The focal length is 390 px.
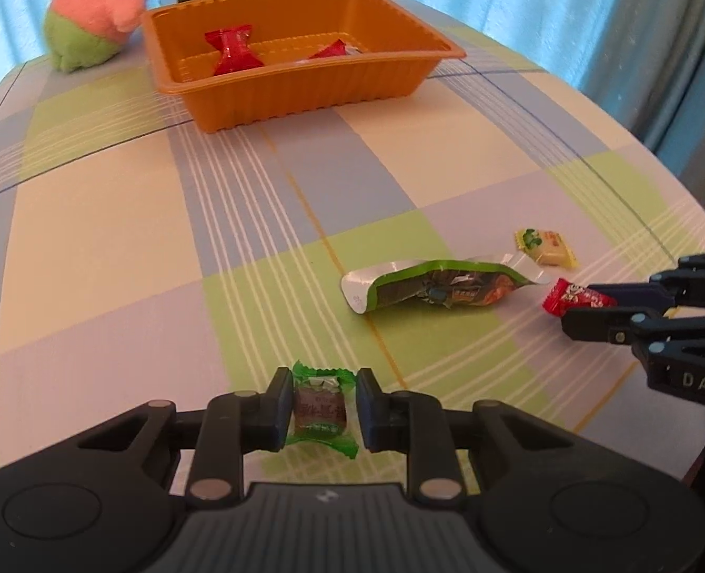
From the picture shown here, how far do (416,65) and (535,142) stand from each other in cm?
13.8

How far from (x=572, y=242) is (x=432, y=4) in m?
0.769

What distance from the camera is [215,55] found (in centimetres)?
36.4

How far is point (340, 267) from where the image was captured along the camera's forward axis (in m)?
0.227

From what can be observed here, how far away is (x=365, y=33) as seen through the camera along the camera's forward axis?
39.8cm

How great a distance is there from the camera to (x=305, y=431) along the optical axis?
129mm

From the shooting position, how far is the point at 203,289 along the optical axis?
208mm

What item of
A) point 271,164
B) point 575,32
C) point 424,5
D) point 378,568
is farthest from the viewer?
point 575,32

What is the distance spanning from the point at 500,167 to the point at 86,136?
371 millimetres

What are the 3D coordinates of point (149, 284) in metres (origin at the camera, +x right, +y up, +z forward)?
(-0.117, 0.001, 0.206)

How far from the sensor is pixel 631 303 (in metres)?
0.175

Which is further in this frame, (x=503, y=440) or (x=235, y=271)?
(x=235, y=271)

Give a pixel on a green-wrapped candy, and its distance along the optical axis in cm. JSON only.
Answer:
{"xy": [320, 411], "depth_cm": 13.2}

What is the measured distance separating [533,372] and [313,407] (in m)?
0.132

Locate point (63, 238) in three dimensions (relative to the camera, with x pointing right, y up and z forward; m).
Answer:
(-0.198, 0.033, 0.216)

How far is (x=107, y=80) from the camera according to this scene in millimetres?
348

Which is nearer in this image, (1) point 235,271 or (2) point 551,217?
(1) point 235,271

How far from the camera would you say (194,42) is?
0.349 metres
